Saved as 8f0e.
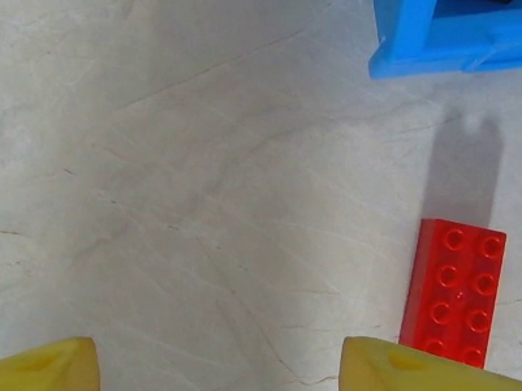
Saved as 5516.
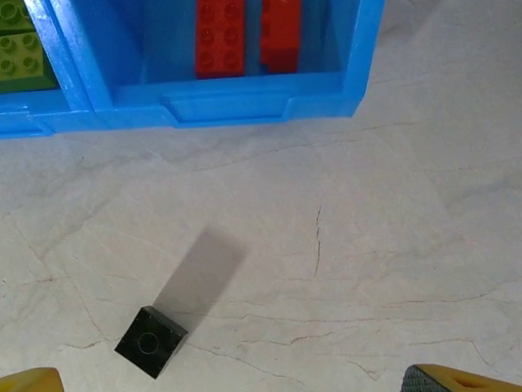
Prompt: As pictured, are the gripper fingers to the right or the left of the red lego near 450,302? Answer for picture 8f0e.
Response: left

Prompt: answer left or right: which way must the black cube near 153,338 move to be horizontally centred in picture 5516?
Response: right

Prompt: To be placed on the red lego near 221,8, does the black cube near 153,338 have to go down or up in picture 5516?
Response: up

